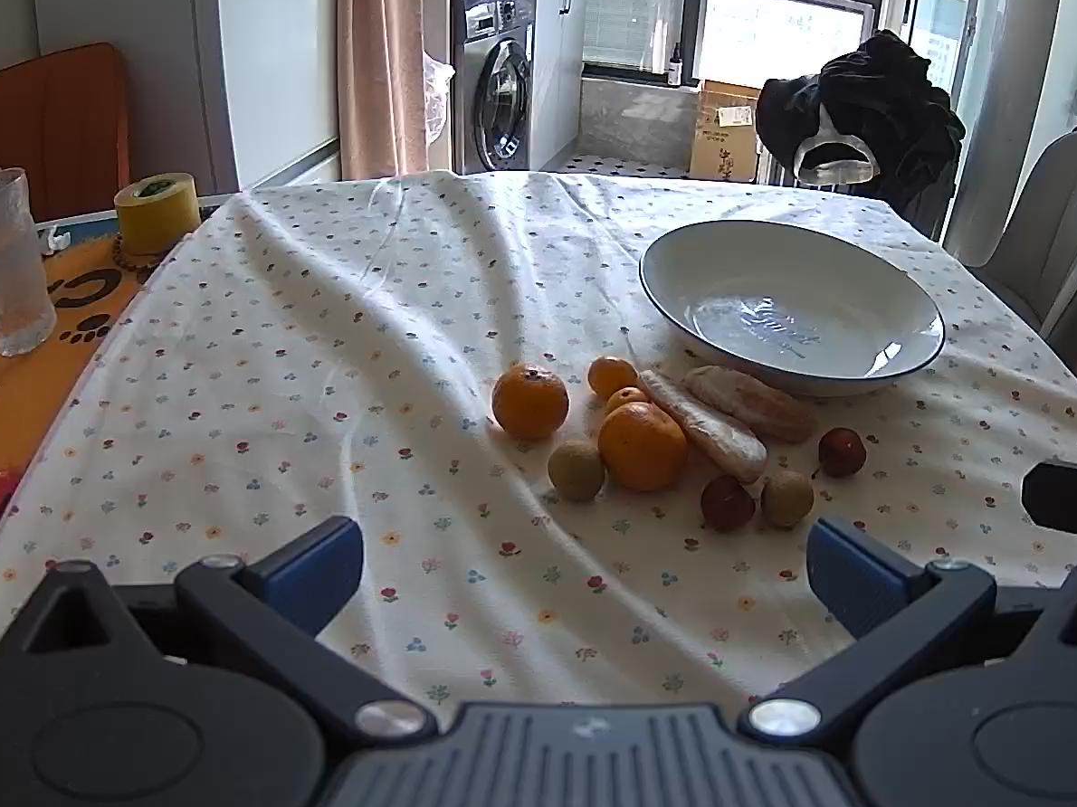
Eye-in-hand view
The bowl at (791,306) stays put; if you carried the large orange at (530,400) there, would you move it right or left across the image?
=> right
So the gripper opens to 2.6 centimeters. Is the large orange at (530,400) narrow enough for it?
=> no
